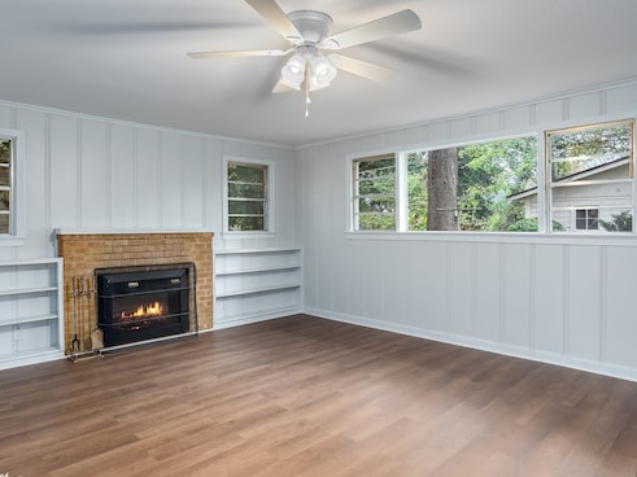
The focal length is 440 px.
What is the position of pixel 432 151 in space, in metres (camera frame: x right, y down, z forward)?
(1.37, -1.05, 5.27)

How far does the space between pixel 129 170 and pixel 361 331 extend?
343 centimetres

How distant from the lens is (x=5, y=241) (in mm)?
4264

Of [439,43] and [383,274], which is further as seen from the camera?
[383,274]

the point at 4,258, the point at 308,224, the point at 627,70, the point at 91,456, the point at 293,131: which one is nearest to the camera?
the point at 91,456

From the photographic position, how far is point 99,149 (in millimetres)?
4880

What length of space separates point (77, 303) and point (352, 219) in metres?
3.50

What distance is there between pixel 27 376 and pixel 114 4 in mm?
3302

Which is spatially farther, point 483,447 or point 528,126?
point 528,126

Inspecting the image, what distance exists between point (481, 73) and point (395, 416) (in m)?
2.71

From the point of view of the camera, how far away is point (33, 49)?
2.97 m

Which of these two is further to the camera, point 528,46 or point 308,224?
point 308,224

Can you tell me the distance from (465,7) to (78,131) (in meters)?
4.11

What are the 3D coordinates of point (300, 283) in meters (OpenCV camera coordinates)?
(-0.28, 0.69, 6.80)

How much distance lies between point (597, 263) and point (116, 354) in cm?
476

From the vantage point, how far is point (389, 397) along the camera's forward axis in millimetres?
3443

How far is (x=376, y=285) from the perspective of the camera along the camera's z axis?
5.79 meters

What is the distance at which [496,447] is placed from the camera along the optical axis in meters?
2.68

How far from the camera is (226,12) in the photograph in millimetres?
2476

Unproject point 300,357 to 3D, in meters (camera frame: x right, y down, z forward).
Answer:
(-0.19, 1.21, 4.50)

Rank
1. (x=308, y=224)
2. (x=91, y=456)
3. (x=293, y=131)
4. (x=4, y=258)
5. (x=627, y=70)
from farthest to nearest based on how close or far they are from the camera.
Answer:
(x=308, y=224), (x=293, y=131), (x=4, y=258), (x=627, y=70), (x=91, y=456)

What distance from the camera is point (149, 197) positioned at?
17.4 ft

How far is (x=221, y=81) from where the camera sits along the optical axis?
361cm
